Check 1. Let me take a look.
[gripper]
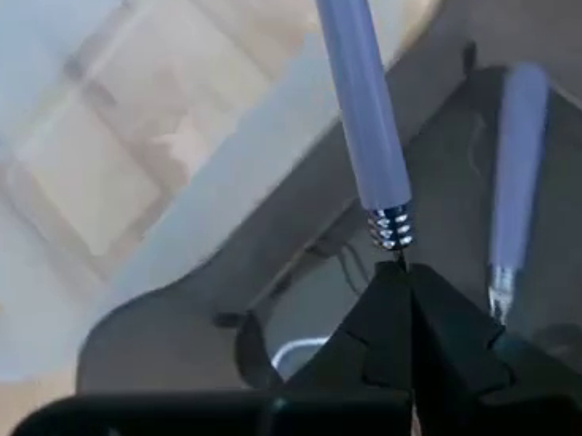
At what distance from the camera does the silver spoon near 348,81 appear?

It's about 9.1 centimetres away.

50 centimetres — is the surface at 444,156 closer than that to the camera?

yes

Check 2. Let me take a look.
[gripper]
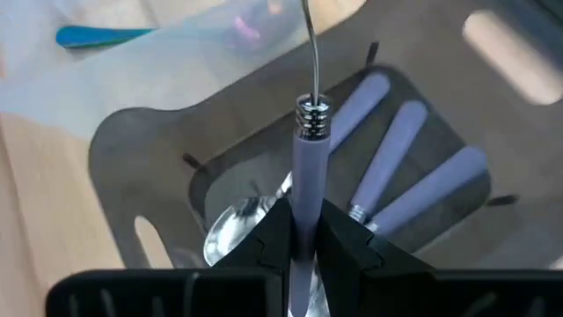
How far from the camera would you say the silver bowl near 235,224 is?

About 15.5 centimetres.

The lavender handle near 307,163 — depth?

It's about 8.1 centimetres away.

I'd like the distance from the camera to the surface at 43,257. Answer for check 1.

The camera is 25.5 centimetres from the surface at 43,257.

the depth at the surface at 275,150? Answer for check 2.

Close to 19.5 centimetres.

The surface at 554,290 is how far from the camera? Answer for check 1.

The camera is 18.7 centimetres from the surface at 554,290.

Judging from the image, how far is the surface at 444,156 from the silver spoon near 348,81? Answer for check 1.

It comes to 12.7 centimetres.

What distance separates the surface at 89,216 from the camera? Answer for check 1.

Approximately 25.1 centimetres.

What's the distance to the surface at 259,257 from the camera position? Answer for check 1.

The camera is 22.4 centimetres from the surface at 259,257.

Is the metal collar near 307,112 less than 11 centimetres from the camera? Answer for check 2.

yes

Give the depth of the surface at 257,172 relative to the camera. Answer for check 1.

Depth: 22.9 centimetres.

